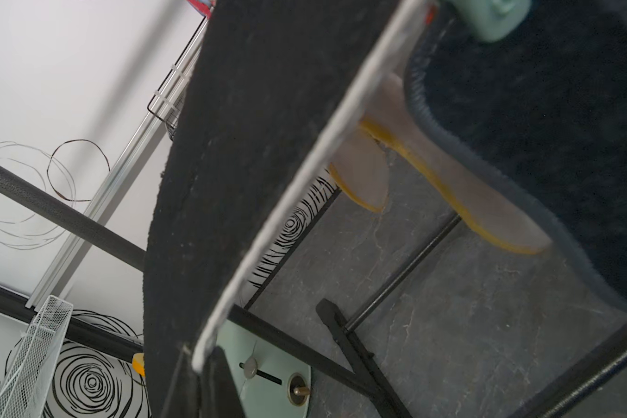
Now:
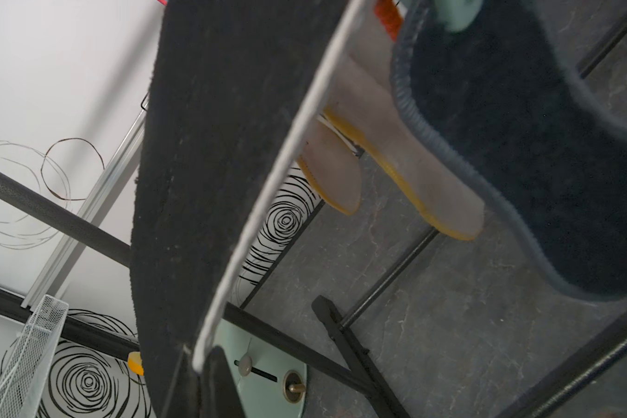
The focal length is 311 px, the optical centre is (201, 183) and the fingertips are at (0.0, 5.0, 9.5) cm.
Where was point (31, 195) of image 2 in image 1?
[43, 197]
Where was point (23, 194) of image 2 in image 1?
[37, 195]
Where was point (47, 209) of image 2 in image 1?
[57, 210]
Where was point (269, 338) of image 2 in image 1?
[273, 339]
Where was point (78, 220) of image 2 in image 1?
[87, 220]
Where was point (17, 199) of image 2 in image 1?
[31, 201]
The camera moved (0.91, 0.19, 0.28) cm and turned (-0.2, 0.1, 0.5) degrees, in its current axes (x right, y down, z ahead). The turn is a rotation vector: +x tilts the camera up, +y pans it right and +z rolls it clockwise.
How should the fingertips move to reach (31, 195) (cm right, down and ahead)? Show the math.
Match in image 1: (43, 197)
Lens distortion: small, but non-square pixels can throw off triangulation
Depth by eye ≈ 24.3 cm
Right of the camera = (x - centre x) · depth / focal length = (31 - 201) · 24.3 / 311 = -13.3 cm
Down from the camera = (y - centre y) · depth / focal length = (195 - 183) · 24.3 / 311 = 0.9 cm
From the fingertips = (right, down, depth) - fingertips = (-13.3, 0.9, 24.3) - (0.0, 5.0, 9.5) = (-13.3, -4.1, 14.8) cm
Would the fingertips close on that exact spot? no
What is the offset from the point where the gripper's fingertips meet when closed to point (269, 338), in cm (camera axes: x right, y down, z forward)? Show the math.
Match in image 1: (273, 339)
Lens distortion: small
With the camera's turn undone = (273, 339) rotated by (0.2, -0.1, -0.5) degrees = (274, 337)
Parallax in x = 274 - 269 = 5 px, too small to triangulate
Depth by eye ≈ 32.2 cm
Right of the camera ≈ 7.1 cm
Down from the camera ≈ 15.0 cm
From the fingertips = (right, down, depth) - fingertips = (7.1, 15.0, 32.2) - (0.0, 5.0, 9.5) = (7.1, 10.0, 22.7) cm
Would the fingertips close on that exact spot? no
